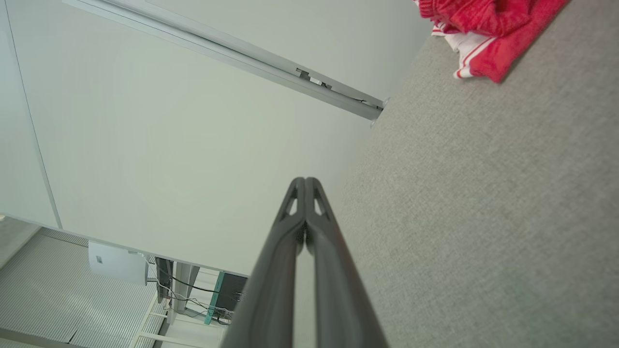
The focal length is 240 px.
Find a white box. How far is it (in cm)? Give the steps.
Location: (118, 263)
Edges: (89, 256), (147, 271)
Apparent span = √((147 - 89)² + (271 - 256)²) = 60 px
Real span ≈ 27.1 cm
Depth = focal length · real span / apparent span = 240 · 27.1 / 60 = 108.4 cm
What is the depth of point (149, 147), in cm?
76.3
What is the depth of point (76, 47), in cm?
58.3
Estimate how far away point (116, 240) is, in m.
1.06
